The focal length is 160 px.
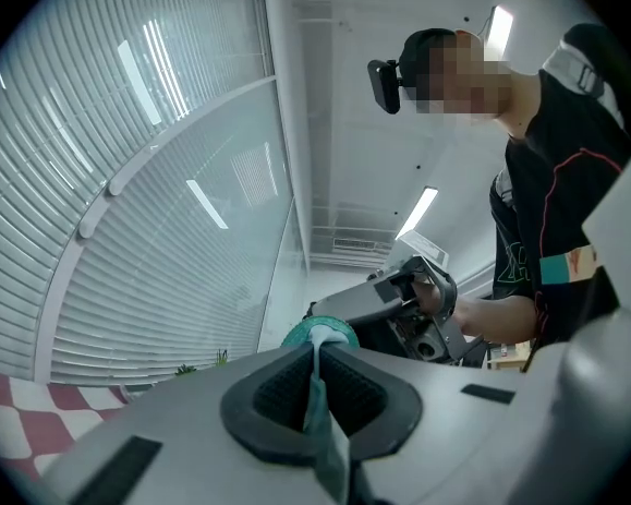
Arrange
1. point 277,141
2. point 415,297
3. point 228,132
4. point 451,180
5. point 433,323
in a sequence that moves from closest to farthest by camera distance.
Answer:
point 433,323
point 415,297
point 228,132
point 277,141
point 451,180

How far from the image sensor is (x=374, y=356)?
0.076 m

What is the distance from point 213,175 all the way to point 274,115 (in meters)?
0.809

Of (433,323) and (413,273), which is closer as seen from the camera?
(433,323)

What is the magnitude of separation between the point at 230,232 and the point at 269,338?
3.199ft

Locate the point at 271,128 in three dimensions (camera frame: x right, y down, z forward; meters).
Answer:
(-0.293, -0.854, 0.957)

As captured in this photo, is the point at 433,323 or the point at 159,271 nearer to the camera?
the point at 433,323

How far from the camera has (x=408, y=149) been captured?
6.475ft

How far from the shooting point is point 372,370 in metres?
0.067

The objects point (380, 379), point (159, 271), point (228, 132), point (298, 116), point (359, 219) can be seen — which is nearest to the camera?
point (380, 379)

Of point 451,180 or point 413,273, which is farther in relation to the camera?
point 451,180

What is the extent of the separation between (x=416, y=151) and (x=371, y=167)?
722 millimetres

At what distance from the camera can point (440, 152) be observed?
1.841m

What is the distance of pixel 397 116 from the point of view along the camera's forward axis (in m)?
1.628

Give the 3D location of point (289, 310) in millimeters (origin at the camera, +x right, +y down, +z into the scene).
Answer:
(-321, 714, 1945)

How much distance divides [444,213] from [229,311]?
364.1 centimetres

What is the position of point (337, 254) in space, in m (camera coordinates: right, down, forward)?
(0.474, 0.047, 3.547)

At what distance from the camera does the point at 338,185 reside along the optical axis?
2716 mm

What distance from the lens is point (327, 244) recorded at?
152.53 inches

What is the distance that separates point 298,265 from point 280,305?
0.867 metres

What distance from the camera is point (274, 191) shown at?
1154 mm

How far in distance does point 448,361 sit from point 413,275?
0.092 metres

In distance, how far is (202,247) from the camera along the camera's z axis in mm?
509
